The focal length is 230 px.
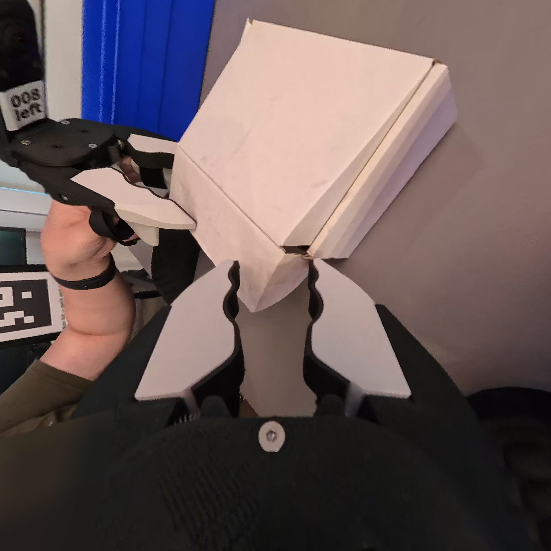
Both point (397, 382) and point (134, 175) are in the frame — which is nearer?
point (397, 382)

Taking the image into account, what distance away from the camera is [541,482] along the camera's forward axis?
0.346 ft

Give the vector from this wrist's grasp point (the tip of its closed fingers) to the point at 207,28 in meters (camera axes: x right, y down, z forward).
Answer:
(-0.085, -0.308, 0.150)

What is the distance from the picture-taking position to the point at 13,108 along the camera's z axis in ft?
0.544

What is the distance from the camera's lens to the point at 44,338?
0.700 meters

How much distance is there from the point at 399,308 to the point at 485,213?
73 millimetres

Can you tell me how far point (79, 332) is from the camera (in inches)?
14.18

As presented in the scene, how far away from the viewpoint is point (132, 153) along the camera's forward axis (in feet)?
0.691

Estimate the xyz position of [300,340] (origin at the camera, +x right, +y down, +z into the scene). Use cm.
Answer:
(2.4, 6.3, 22.1)

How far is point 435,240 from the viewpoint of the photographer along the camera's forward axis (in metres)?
0.145

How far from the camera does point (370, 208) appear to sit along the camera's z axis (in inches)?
5.66

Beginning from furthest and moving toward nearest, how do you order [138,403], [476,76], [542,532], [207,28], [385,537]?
[207,28] → [476,76] → [542,532] → [138,403] → [385,537]

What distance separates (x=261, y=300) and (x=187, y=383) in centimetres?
8.4

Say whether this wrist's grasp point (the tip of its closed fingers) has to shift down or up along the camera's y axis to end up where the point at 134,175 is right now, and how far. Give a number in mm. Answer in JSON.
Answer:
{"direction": "up", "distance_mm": 98}

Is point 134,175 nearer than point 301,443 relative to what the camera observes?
No

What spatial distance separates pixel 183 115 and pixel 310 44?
24.9 cm

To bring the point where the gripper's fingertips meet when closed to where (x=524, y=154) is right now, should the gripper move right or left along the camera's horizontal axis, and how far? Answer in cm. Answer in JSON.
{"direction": "right", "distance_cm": 12.8}

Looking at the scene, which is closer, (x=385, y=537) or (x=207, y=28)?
(x=385, y=537)

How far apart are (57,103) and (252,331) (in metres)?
2.859

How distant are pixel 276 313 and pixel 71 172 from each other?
0.205m

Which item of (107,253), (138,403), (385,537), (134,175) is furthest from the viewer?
(107,253)

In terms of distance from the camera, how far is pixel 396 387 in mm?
64

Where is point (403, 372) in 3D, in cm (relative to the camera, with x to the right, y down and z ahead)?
(3.7, 2.8, 6.8)

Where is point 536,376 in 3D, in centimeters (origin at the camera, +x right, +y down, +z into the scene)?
(13.4, 5.2, 11.8)

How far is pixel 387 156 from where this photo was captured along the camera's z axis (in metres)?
0.115

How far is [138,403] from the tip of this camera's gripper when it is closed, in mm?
100

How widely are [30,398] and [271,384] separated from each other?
0.361 metres
